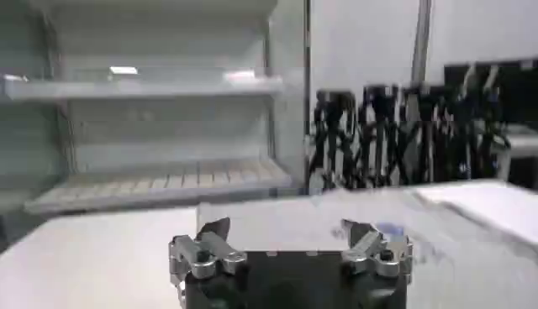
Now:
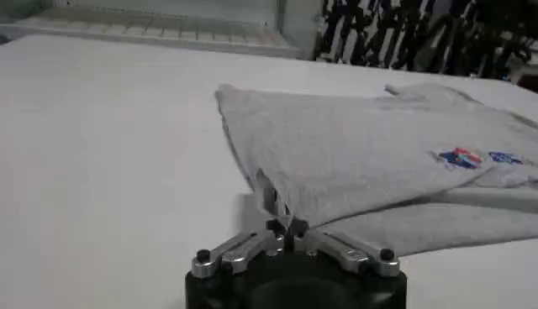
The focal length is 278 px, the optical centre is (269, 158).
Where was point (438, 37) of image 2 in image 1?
[418, 138]
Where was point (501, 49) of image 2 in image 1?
[481, 136]
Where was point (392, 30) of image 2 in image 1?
[374, 142]
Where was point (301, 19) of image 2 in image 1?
[291, 145]
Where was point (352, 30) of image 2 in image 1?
[338, 150]
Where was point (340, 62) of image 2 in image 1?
[334, 177]
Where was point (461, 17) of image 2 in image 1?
[432, 120]
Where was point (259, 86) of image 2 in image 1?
[251, 242]
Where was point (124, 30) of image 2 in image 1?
[134, 186]
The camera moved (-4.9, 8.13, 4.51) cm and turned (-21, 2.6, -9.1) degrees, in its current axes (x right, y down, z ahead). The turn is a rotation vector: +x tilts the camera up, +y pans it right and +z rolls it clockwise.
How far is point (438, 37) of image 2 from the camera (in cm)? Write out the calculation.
Match in image 1: (418, 138)
Lens distortion: small
With the camera's turn undone = (418, 138) rotated by (21, -2.6, 9.1) degrees = (423, 56)
Disparity in y = 56 − 37 = 19 px
Pixels from centre = 56 − 158 = -102 px
Depth = (focal length × move down − pixels from centre × move ahead) / disparity = (278 × 8.13 − (-102) × 4.51) / 19 = (2260.14 − (-460.02)) / 19 = 2720.16 / 19 = 143.2 cm
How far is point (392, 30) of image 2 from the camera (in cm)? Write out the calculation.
Match in image 1: (374, 142)
Lens distortion: small
With the camera's turn undone = (374, 142) rotated by (21, -2.6, 9.1) degrees = (377, 52)
Disparity in y = 52 − 30 = 22 px
Pixels from centre = 52 − 158 = -106 px
Depth = (focal length × move down − pixels from centre × move ahead) / disparity = (278 × 8.13 − (-106) × 4.51) / 22 = (2260.14 − (-478.06)) / 22 = 2738.2 / 22 = 124.5 cm
